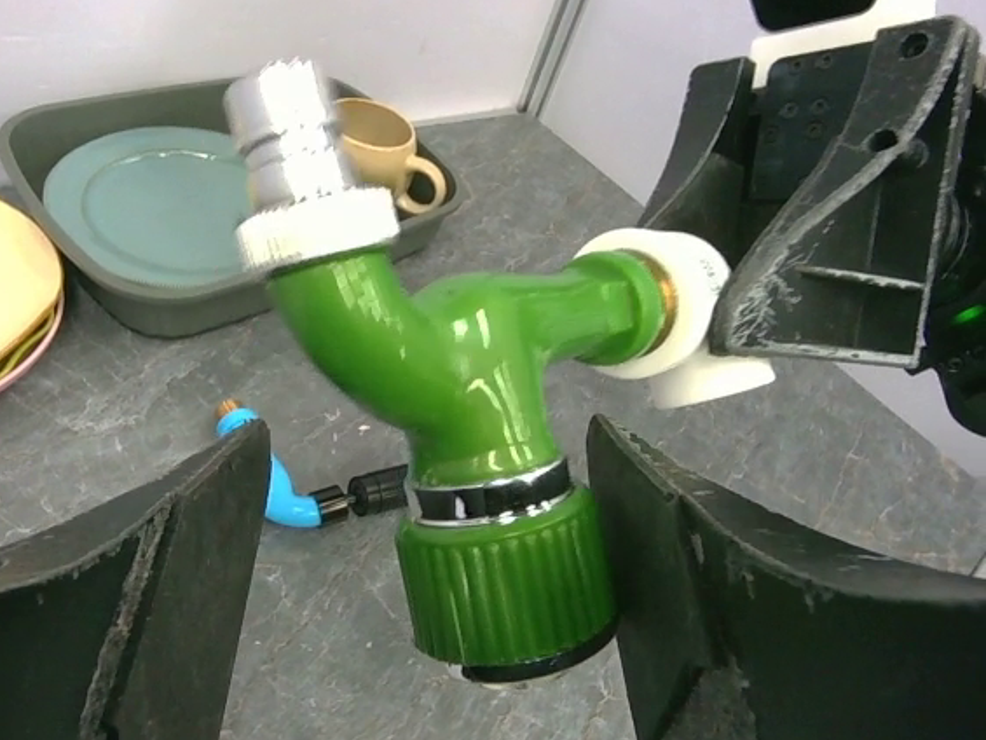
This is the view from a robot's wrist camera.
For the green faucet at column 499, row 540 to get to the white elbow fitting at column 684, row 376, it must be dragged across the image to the right.
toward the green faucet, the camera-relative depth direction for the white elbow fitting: closer
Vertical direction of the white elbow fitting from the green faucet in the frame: up
